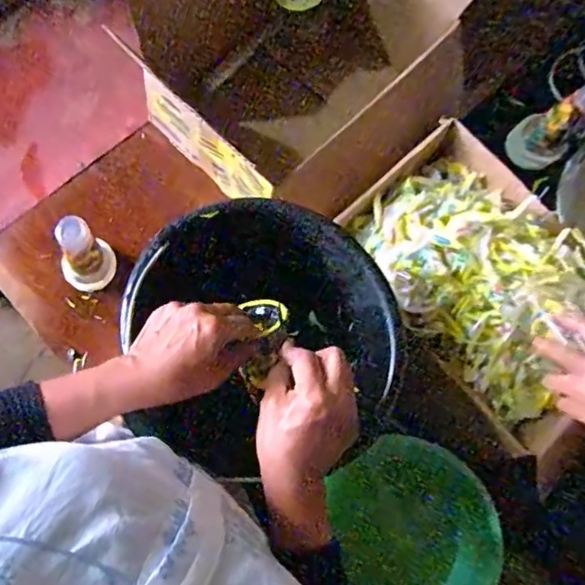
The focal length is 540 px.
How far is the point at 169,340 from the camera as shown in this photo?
42.2cm

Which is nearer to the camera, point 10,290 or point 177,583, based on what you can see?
point 177,583

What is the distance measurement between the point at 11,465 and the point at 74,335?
49.9 cm

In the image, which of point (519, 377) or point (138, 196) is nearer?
point (519, 377)

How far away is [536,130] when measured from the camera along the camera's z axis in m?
0.822

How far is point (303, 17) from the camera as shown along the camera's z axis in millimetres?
778

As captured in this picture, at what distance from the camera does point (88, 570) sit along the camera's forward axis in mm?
216

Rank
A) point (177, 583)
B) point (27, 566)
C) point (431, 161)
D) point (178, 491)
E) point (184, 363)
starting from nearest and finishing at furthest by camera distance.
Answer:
1. point (27, 566)
2. point (177, 583)
3. point (178, 491)
4. point (184, 363)
5. point (431, 161)

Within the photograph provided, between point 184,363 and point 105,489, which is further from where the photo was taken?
point 184,363

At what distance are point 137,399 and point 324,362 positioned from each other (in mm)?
157

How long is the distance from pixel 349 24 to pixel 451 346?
457 mm

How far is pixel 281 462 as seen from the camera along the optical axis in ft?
1.382

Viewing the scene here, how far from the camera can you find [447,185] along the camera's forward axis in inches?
28.20

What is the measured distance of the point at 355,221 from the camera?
69.7 centimetres

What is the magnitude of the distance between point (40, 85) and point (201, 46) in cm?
25.0

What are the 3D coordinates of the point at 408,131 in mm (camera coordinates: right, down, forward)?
(156, -232, 861)

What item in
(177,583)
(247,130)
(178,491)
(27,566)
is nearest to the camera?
(27,566)

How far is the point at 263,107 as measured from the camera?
82.3cm

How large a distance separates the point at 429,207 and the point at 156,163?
0.380 m

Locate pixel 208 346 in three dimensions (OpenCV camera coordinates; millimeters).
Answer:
(-71, 44, 428)

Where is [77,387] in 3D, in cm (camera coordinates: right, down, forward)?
(-17.2, 7.6, 39.6)

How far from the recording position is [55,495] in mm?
233

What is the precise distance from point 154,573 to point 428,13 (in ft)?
2.525
